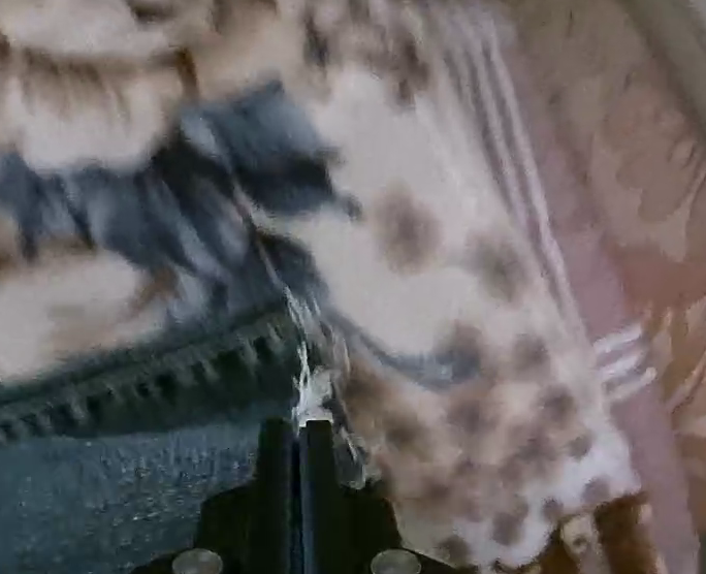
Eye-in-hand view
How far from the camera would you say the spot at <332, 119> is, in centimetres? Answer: 22.0 centimetres.
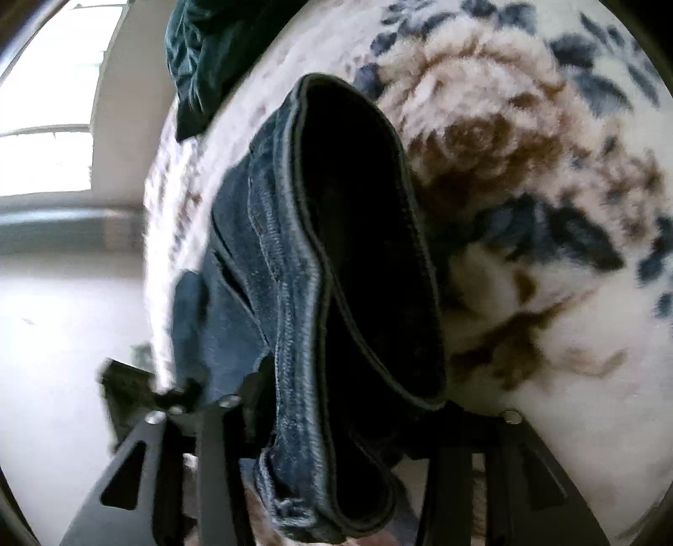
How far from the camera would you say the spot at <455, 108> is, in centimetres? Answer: 8.3 centimetres.
